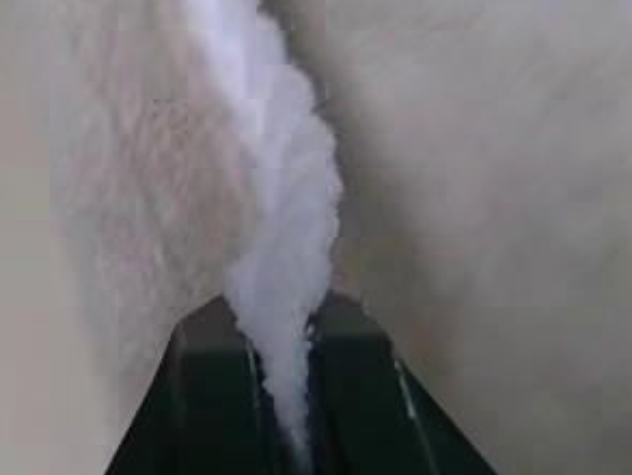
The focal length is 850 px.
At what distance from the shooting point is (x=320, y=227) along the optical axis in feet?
0.285

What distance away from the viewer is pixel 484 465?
68mm

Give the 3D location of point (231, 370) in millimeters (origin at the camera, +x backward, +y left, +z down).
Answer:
(-71, 7, 11)

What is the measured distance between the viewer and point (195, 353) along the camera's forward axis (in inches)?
2.85

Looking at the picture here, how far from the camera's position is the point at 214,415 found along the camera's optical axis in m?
0.067

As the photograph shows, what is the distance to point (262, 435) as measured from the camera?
0.066 meters

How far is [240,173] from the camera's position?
0.302 feet

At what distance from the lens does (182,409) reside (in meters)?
0.067

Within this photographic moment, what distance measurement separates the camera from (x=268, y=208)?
0.087 m

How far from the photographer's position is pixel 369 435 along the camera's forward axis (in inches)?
2.62
